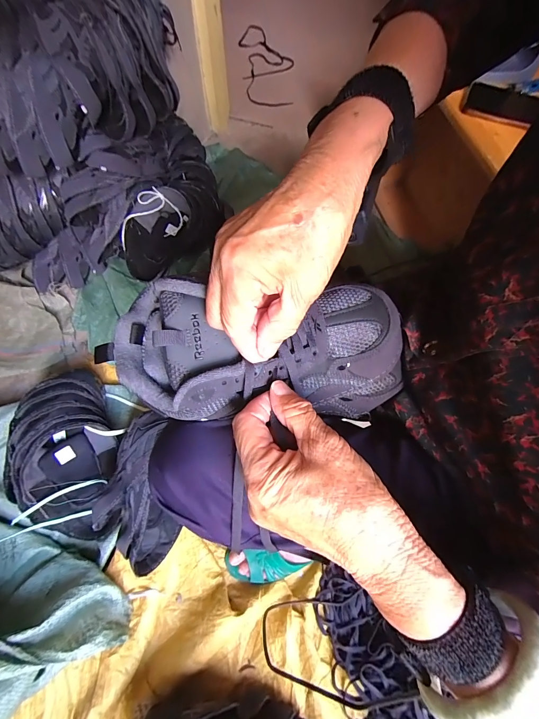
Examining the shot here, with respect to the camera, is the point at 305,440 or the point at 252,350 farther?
the point at 252,350

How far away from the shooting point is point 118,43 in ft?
1.819

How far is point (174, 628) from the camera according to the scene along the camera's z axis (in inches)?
22.44

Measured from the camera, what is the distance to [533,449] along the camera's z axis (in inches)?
7.01

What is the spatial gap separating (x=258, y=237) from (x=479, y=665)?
233mm

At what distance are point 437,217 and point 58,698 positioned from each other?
1251mm

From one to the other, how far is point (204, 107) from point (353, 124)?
3.721ft

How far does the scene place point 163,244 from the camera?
78.0 centimetres

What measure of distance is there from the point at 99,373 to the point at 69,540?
13.41 inches

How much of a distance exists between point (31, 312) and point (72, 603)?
64.8cm

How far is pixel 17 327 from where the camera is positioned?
780 millimetres

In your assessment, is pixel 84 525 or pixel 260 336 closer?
pixel 260 336

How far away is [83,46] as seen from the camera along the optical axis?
0.506 meters

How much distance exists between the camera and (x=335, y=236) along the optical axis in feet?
0.607

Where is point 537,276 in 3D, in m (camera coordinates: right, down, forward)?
(0.153, -0.048, 0.180)

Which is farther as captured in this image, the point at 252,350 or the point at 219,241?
the point at 252,350

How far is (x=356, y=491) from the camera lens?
17.4 cm

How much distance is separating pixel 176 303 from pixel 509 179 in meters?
0.239

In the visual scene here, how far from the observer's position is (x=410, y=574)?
0.159 meters

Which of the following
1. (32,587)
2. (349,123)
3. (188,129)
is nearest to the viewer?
(349,123)

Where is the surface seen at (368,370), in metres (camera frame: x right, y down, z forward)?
(0.085, 0.010, 0.269)

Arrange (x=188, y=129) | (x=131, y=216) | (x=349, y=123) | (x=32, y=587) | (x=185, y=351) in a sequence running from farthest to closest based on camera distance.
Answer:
(x=188, y=129)
(x=131, y=216)
(x=32, y=587)
(x=185, y=351)
(x=349, y=123)

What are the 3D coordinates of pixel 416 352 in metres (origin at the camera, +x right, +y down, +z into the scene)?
(0.122, -0.005, 0.261)
